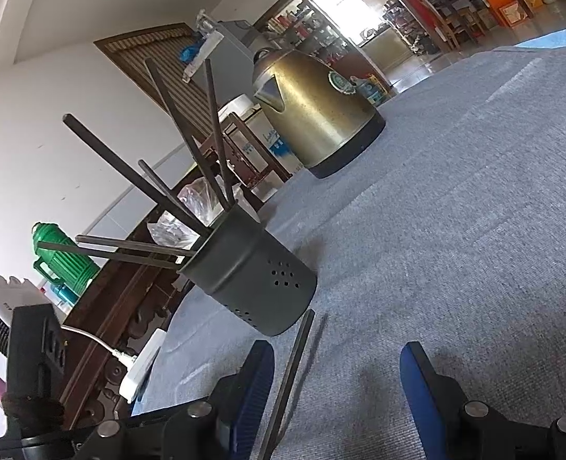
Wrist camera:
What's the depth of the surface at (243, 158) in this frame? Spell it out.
six feet

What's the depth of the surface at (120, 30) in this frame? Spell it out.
eight feet

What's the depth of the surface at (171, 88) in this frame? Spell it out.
nine feet

